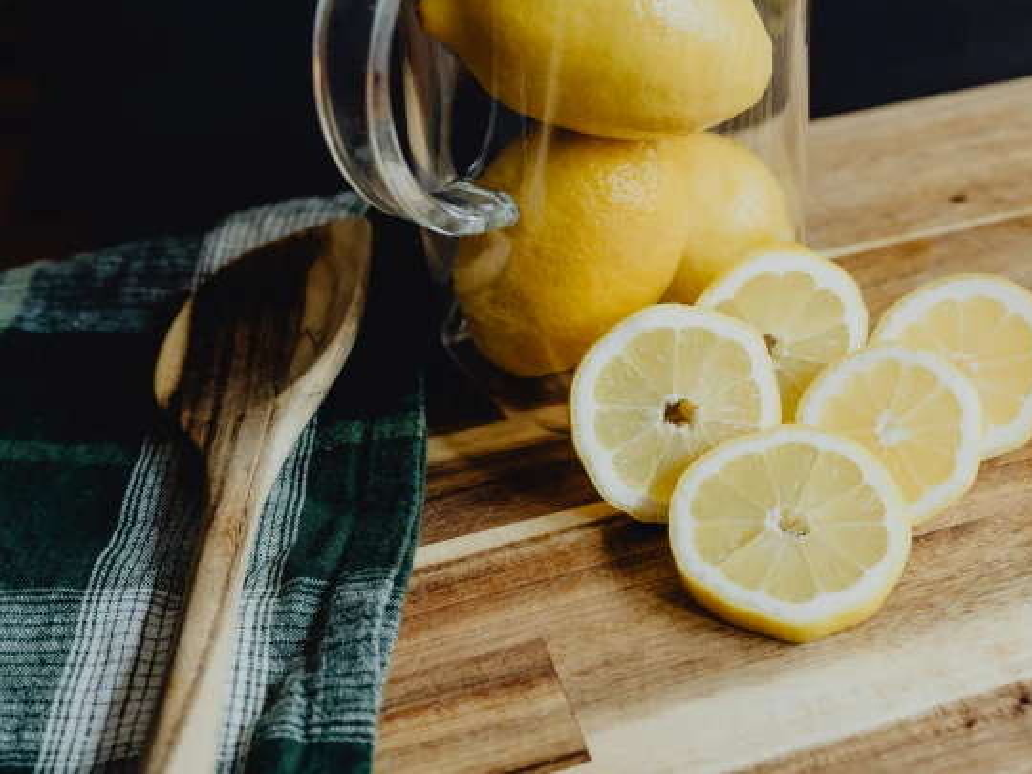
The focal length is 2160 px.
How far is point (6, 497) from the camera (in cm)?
61.5
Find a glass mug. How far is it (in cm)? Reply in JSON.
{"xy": [572, 21], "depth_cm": 56.5}
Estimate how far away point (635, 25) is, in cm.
56.3
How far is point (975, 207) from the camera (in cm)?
73.5
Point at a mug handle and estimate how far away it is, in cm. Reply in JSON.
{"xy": [375, 25], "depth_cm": 53.3}
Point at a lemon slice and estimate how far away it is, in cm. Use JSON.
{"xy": [790, 532], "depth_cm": 55.8}
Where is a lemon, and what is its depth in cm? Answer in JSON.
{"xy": [602, 25], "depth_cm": 56.3}
